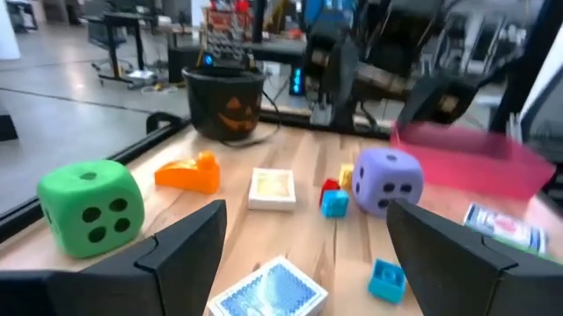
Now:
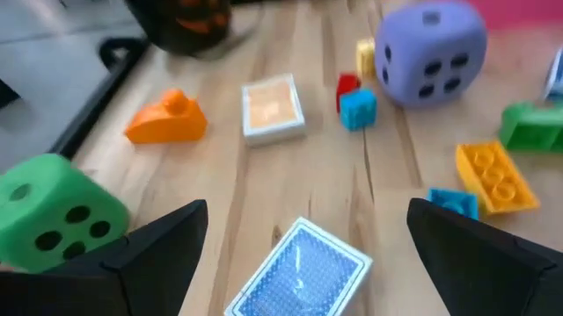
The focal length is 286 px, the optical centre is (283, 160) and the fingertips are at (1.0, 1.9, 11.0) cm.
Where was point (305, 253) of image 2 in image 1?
[279, 278]
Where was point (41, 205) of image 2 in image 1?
[102, 187]
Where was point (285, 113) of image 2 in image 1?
[283, 192]
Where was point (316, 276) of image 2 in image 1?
[284, 294]
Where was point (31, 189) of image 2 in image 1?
[96, 176]
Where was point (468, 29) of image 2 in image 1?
[413, 170]
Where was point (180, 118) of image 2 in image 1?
[205, 172]
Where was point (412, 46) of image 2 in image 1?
[378, 169]
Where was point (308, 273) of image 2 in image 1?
[279, 291]
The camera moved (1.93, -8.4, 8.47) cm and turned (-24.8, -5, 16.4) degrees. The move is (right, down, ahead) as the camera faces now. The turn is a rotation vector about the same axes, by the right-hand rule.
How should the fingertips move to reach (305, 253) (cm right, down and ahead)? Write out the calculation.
Same point in image 1: (279, 278)
Lens distortion: small
Without the rotation = (279, 278) rotated by (24.8, 5, -16.4) degrees = (318, 143)
Parallax in y = 143 - 253 = -110 px
Pixels from centre = 143 - 160 = -17 px
Depth = (focal length * move down - pixels from centre * move ahead) / parallax = (286 * (-8.4) - (-17) * 8.47) / (-110) = (-2402.4 - (-143.99)) / (-110) = -2258.41 / (-110) = 20.5 cm
Right of the camera = (x - centre x) * depth / focal length = (305 - 283) * 20.5 / 286 = 1.6 cm
Down from the camera = (y - centre y) * depth / focal length = (253 - 160) * 20.5 / 286 = 6.7 cm
From the fingertips = (right, down, depth) - fingertips = (1.6, 6.7, 20.5) - (1.0, 1.9, 11.0) = (0.6, 4.8, 9.5) cm
Between the fingers? no
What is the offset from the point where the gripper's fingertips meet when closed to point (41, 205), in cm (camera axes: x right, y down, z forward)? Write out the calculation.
Same point in image 1: (102, 187)
Lens distortion: small
Without the rotation = (102, 187) rotated by (24.8, 5, -16.4) degrees = (129, 110)
Parallax in y = 110 - 205 = -95 px
Pixels from centre = 110 - 160 = -50 px
Depth = (focal length * move down - pixels from centre * move ahead) / parallax = (286 * (-8.4) - (-50) * 8.47) / (-95) = (-2402.4 - (-423.5)) / (-95) = -1978.9 / (-95) = 20.8 cm
Right of the camera: about -17.9 cm
Down from the camera: about 3.3 cm
From the fingertips = (right, down, depth) - fingertips = (-17.9, 3.3, 20.8) - (1.0, 1.9, 11.0) = (-18.9, 1.4, 9.8) cm
Between the fingers? no
